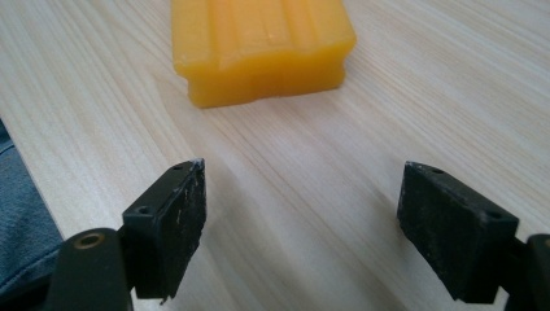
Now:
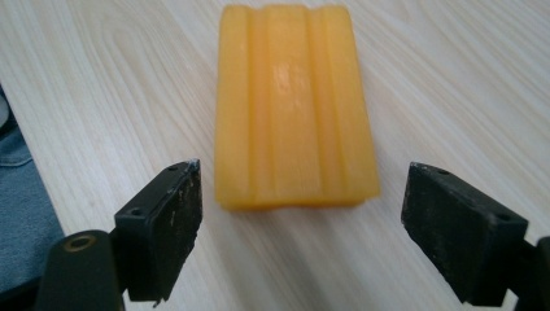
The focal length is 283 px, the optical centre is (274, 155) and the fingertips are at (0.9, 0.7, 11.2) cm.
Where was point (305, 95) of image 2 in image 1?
out of view
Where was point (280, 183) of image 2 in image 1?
[245, 43]
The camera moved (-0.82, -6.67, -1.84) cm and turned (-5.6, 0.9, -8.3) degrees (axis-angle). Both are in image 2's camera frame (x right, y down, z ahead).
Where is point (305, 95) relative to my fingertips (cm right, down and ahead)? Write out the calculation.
Same point in image 1: out of view, so can't triangulate
Depth by eye ~ 13.6 cm
Right of the camera = (x - centre x) * depth / focal length = (305 - 274) * 13.6 / 283 = 1.5 cm
Down from the camera = (y - centre y) * depth / focal length = (95 - 155) * 13.6 / 283 = -2.9 cm
Offset = (right, down, depth) - fingertips = (1.5, -2.9, 13.6) - (0.9, 0.7, 11.2) = (0.6, -3.6, 2.4) cm
Would closing now pinch that exact spot? no
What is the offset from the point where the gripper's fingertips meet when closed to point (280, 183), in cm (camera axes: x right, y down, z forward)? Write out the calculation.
Same point in image 1: (245, 43)
Lens distortion: small
Without the rotation = (245, 43) rotated by (5.6, -0.9, 8.3) degrees = (258, 6)
Disparity in y = 6 - 183 = -177 px
Pixels from centre = 6 - 155 = -149 px
Depth = (focal length * move down - pixels from centre * move ahead) / disparity = (283 * (-6.67) - (-149) * (-1.84)) / (-177) = (-1887.61 - 274.16) / (-177) = -2161.77 / (-177) = 12.2 cm
Right of the camera = (x - centre x) * depth / focal length = (280 - 274) * 12.2 / 283 = 0.3 cm
Down from the camera = (y - centre y) * depth / focal length = (183 - 155) * 12.2 / 283 = 1.2 cm
Offset = (right, down, depth) - fingertips = (0.3, 1.2, 12.2) - (0.9, 0.7, 11.2) = (-0.6, 0.5, 1.0) cm
Would closing now pinch that exact spot? maybe
